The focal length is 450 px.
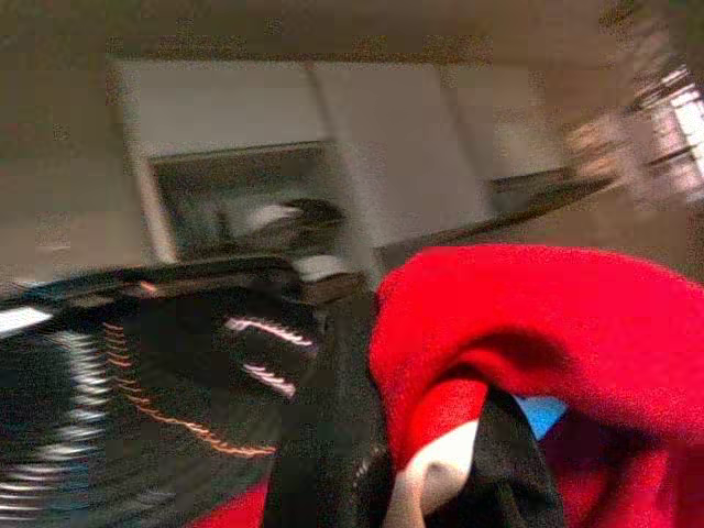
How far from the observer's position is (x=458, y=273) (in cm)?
6.7

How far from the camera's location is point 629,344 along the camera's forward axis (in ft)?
0.193

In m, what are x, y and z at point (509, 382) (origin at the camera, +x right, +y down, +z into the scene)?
(0.021, 0.016, 0.060)

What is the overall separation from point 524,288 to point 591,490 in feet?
0.131

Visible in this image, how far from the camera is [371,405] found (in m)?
0.058

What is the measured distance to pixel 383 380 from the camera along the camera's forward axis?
0.197 ft

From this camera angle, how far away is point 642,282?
0.065 metres

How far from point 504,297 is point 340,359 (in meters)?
0.024

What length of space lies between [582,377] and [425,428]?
0.069 ft

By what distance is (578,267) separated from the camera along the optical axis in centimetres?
6.6

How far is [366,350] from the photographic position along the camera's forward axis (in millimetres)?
65

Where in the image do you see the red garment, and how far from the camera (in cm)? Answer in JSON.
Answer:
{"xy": [528, 329], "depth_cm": 5.8}

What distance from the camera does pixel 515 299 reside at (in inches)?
2.39

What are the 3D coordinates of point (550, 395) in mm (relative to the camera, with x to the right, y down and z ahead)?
(27, 18, 61)
